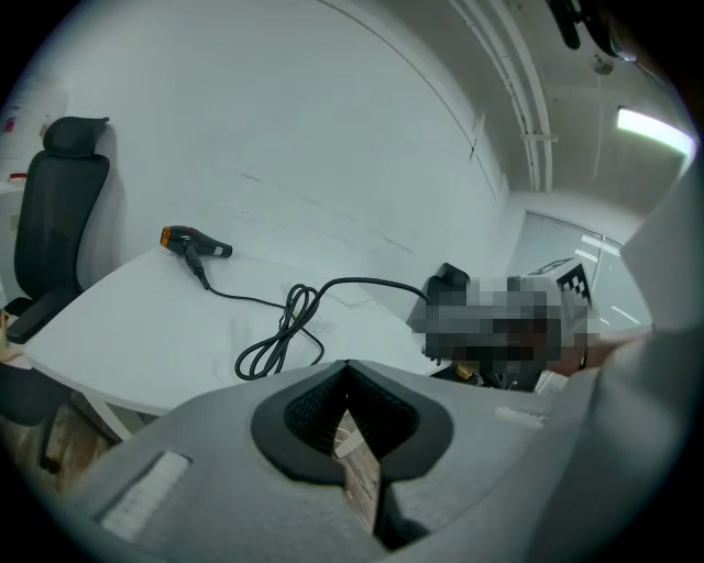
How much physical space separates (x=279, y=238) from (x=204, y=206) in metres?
0.326

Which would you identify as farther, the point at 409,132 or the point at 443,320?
the point at 409,132

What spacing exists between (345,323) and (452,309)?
0.346 m

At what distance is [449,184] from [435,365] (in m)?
1.248

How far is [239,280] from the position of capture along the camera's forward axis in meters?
0.422

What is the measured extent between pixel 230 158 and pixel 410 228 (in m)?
0.996

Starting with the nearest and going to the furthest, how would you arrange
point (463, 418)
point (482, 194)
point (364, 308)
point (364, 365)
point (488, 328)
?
point (463, 418), point (364, 365), point (488, 328), point (364, 308), point (482, 194)

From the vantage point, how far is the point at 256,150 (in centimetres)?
48.1

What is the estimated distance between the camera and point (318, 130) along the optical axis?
1.798ft

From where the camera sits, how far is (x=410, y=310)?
133.7 cm

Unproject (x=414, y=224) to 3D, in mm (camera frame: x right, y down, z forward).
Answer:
(406, -353, 997)

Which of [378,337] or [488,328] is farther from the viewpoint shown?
[378,337]

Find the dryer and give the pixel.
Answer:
[186, 238]

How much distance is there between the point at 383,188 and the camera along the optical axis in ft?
2.620

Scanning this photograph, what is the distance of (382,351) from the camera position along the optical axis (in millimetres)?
399

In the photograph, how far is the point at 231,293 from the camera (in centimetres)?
35.5

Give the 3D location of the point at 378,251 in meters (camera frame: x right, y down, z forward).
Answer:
(0.162, -0.164, 0.937)

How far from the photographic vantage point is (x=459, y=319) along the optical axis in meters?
0.145
